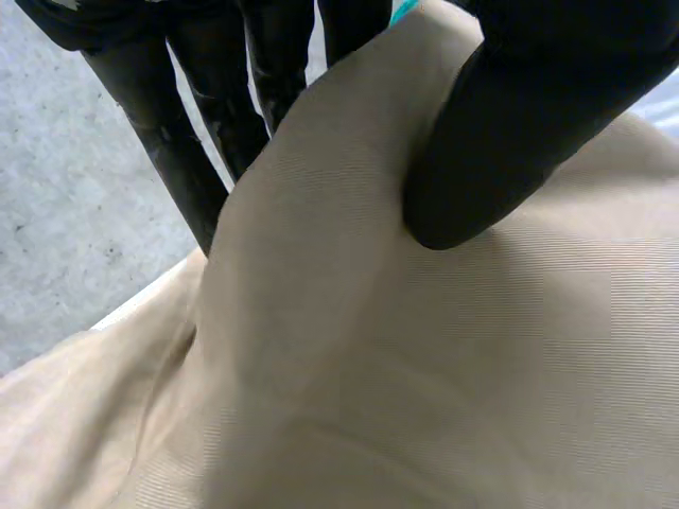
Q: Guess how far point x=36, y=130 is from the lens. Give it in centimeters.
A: I'd estimate 58.6 cm.
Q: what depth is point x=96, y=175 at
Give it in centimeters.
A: It's 63.6 cm away.
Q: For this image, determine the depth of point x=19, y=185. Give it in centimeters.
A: I'd say 56.8 cm.
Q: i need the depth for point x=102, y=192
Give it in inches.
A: About 25.2 in from the camera.
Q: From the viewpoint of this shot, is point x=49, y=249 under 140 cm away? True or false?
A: true
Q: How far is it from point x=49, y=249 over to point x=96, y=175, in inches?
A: It's about 5.1 in.
